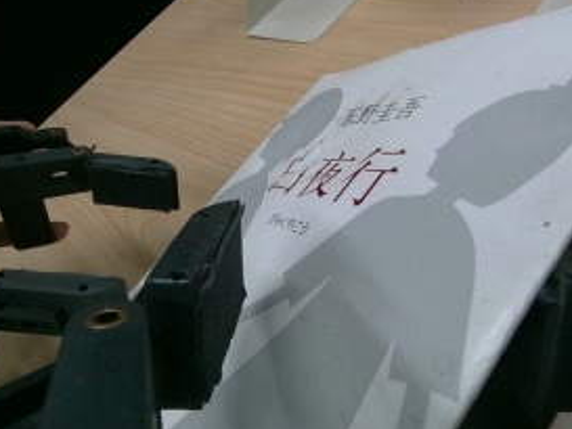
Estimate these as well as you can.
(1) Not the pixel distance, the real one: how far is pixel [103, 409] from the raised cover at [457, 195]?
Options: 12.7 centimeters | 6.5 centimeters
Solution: 6.5 centimeters
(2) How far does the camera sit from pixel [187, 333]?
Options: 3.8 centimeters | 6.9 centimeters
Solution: 6.9 centimeters
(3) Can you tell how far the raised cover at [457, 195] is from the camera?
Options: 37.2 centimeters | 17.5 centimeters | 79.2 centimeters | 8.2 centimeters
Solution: 8.2 centimeters
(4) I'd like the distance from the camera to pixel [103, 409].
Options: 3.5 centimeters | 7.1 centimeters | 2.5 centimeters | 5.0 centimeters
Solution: 5.0 centimeters
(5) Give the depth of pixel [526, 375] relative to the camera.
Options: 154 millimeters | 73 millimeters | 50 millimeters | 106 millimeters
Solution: 73 millimeters
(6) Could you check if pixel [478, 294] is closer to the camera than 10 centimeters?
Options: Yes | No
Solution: Yes
